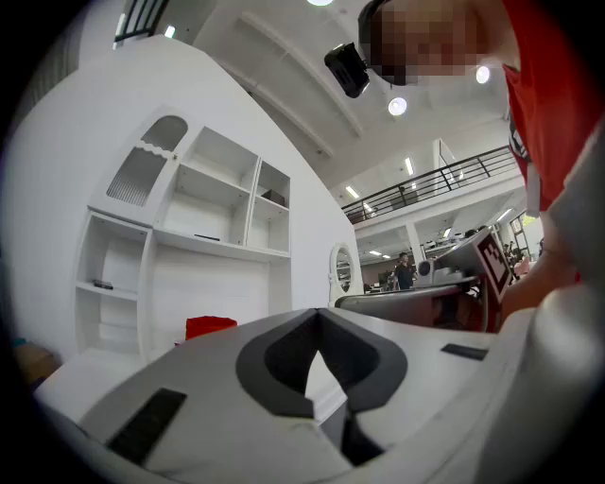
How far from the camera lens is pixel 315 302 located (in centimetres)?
128.1

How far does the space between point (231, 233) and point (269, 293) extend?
0.453m

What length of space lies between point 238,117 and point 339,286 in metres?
1.997

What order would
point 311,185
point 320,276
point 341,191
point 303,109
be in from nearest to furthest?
1. point 320,276
2. point 311,185
3. point 303,109
4. point 341,191

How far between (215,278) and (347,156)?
4.479 meters

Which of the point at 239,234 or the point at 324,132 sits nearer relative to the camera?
the point at 239,234

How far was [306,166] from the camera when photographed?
1.694 m

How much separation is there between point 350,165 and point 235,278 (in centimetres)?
421.6

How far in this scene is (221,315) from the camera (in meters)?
0.668

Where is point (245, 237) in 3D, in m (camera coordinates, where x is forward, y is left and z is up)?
(0.648, 0.300, 0.018)

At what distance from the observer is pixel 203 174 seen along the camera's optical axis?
0.531m

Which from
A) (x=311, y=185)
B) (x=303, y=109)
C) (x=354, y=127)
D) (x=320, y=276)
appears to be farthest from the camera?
(x=354, y=127)

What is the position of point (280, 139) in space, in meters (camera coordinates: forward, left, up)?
(1.393, 0.313, 1.150)

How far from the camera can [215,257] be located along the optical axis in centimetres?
71.3

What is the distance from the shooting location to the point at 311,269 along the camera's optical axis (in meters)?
1.336

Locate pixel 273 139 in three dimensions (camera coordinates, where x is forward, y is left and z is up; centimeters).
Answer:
(130.4, 36.5, 108.3)

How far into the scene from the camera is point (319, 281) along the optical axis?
138.9cm

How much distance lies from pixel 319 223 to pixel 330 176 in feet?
10.337

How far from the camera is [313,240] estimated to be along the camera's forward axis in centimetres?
145.3

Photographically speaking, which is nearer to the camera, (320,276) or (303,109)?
(320,276)

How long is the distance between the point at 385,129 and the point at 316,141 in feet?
6.525

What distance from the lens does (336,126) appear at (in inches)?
125.63

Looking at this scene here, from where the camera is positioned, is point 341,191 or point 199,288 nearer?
point 199,288
